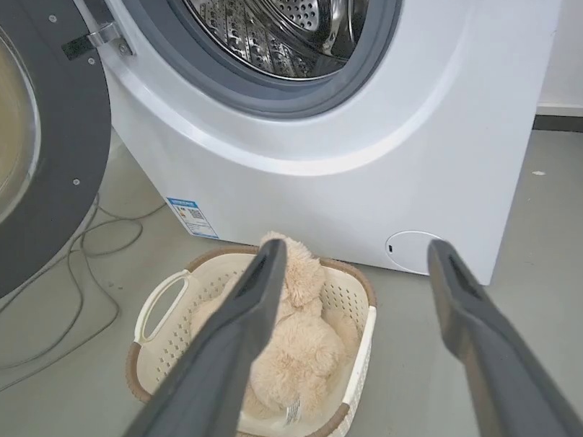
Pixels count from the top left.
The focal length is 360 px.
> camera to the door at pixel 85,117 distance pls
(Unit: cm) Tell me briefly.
The door at pixel 85,117 sits about 51 centimetres away.
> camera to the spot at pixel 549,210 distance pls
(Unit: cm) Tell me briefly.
The spot at pixel 549,210 sits about 64 centimetres away.
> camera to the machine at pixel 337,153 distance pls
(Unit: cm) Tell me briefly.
The machine at pixel 337,153 sits about 48 centimetres away.
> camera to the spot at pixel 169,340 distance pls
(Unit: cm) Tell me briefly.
The spot at pixel 169,340 sits about 53 centimetres away.
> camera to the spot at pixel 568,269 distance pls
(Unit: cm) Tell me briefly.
The spot at pixel 568,269 sits about 55 centimetres away.
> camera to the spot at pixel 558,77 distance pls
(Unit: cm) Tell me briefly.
The spot at pixel 558,77 sits about 70 centimetres away.
